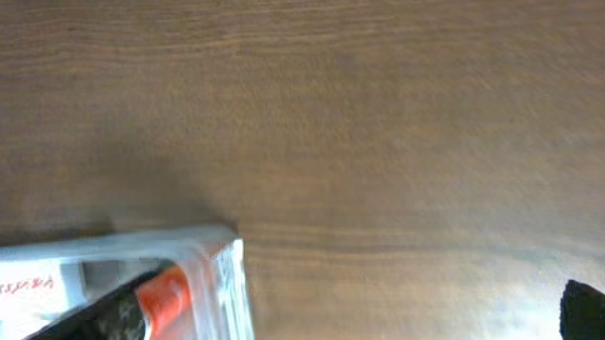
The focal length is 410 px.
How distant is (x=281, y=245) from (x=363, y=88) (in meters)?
0.14

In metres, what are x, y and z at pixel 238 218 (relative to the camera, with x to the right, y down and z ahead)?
(-0.052, 0.040, 0.342)

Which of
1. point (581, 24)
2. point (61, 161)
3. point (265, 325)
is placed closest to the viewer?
point (581, 24)

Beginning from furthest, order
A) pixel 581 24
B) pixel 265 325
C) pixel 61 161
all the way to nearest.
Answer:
1. pixel 61 161
2. pixel 265 325
3. pixel 581 24

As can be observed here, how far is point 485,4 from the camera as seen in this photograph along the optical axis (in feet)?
0.95

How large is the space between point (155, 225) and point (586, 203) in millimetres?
346

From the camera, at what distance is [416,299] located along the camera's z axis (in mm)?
318

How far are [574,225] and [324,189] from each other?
0.633 feet

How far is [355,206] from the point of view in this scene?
322 millimetres

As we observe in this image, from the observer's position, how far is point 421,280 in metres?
0.32

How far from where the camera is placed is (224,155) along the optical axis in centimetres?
34.0

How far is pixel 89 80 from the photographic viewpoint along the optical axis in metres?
0.36

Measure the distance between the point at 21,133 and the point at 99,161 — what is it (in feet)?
0.26

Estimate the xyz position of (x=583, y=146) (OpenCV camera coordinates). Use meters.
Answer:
(0.210, -0.017, 0.285)

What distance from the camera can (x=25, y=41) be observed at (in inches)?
14.49

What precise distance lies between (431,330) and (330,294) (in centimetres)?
8.6

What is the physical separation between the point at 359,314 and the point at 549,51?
25.0 centimetres

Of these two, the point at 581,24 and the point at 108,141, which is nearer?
the point at 581,24

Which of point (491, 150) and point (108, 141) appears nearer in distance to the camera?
point (491, 150)

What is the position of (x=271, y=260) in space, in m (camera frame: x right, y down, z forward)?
(-0.024, 0.075, 0.339)

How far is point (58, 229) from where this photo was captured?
376 millimetres

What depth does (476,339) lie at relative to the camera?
1.022 feet
